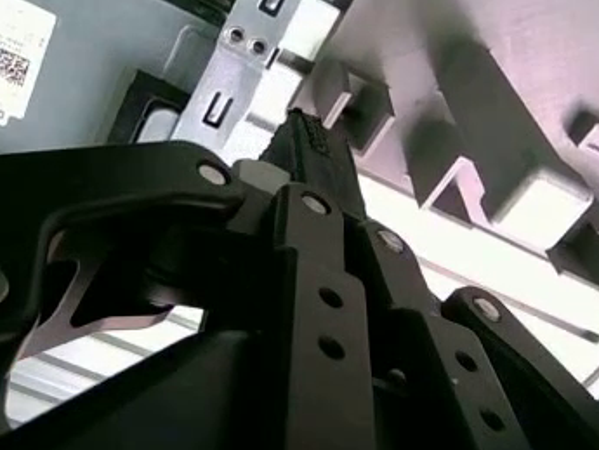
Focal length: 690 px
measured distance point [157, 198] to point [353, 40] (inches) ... 10.8
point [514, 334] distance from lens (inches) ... 4.6
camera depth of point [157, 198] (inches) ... 4.0
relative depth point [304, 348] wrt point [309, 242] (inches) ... -1.0
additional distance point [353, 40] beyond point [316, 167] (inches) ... 8.4
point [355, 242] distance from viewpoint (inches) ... 5.0
